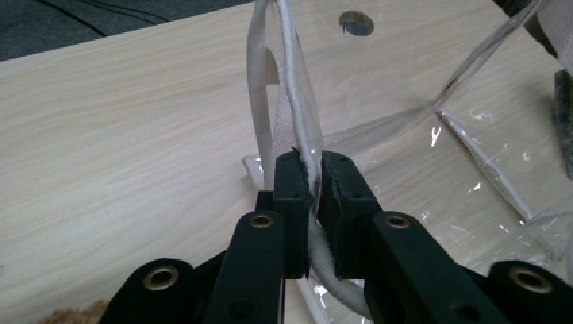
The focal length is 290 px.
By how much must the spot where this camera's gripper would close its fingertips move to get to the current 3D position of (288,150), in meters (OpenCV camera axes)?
(-0.009, -0.012, 0.006)

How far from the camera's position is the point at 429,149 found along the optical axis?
1.083 feet

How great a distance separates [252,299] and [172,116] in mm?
287

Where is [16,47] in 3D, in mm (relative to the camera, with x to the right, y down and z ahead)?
(-977, -416, 1058)

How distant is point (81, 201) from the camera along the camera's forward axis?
25.8cm

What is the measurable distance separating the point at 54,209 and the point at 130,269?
8.7 centimetres

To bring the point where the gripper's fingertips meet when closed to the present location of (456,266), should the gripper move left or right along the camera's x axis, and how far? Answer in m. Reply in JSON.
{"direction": "right", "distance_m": 0.024}

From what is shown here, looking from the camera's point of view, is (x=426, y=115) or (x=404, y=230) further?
(x=426, y=115)

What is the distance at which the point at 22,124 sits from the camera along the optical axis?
0.280 m

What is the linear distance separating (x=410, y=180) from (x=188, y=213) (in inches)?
8.87

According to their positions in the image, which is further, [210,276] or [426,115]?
[426,115]

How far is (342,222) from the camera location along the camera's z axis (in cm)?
7.9

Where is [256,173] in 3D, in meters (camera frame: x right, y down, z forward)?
(-0.030, 0.011, 0.288)

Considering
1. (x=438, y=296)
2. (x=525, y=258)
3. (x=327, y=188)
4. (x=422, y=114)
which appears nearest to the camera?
(x=438, y=296)

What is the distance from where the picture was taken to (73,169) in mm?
269

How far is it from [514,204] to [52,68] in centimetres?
51.7

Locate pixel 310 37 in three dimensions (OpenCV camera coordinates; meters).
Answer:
(0.031, -0.163, 0.380)

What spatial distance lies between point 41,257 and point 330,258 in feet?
0.866

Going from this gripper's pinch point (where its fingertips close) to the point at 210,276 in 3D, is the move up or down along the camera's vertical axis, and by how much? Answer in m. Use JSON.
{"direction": "down", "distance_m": 0.019}

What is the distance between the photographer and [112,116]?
0.296 m

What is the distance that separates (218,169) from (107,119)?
0.410 ft

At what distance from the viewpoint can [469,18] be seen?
0.440 m

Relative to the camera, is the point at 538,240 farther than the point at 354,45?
No

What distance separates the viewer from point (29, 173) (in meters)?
0.262

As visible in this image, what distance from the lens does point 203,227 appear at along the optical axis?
0.859 feet

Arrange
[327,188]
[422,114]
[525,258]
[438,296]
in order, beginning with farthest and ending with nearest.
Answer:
[422,114]
[525,258]
[327,188]
[438,296]

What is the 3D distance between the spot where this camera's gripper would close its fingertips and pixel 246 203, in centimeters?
17.2
